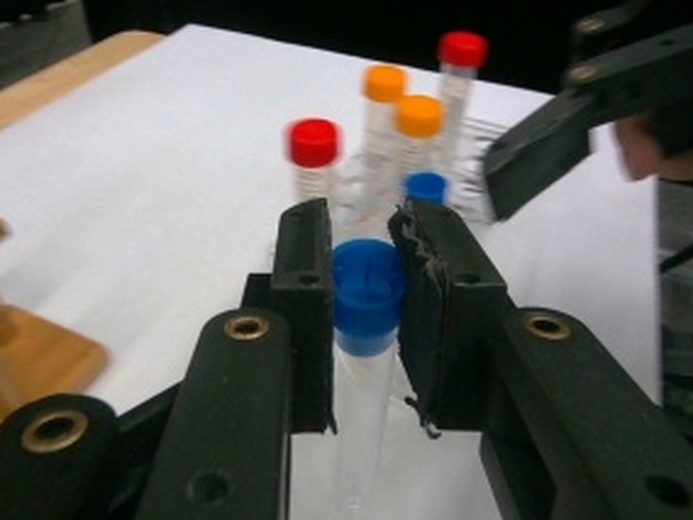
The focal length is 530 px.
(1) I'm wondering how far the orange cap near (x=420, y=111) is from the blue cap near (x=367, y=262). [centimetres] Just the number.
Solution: 15.1
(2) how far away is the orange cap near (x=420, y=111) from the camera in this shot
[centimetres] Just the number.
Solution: 22.8
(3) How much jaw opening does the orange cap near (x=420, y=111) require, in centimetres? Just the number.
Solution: 1.9
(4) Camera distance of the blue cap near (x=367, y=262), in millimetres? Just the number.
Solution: 92
